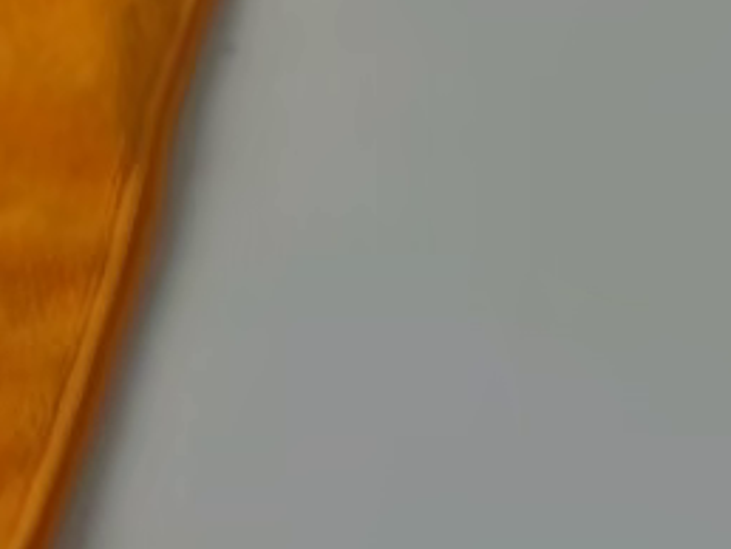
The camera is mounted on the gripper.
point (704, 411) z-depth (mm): 435
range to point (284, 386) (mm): 440
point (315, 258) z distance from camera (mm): 465
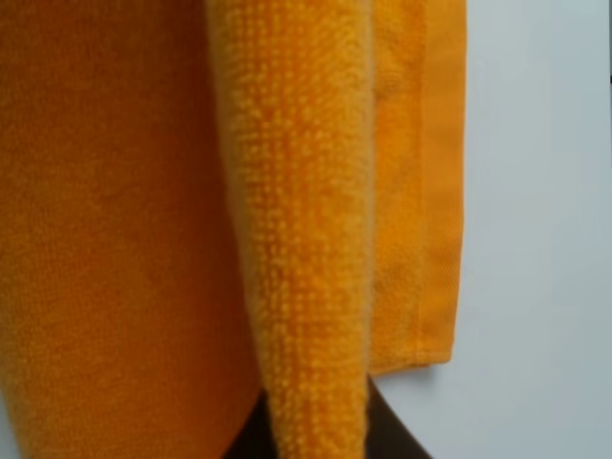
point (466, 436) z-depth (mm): 274
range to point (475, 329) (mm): 264
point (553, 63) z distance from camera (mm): 258
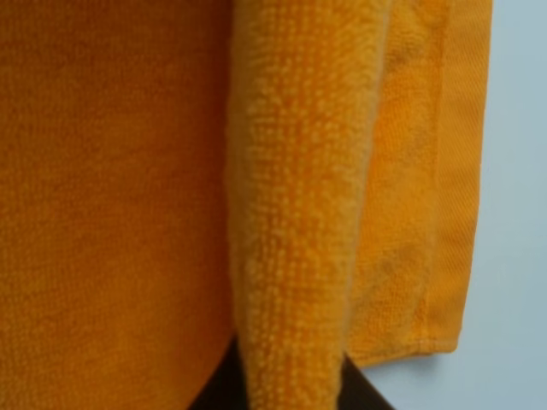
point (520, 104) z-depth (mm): 214
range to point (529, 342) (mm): 238
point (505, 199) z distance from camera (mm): 219
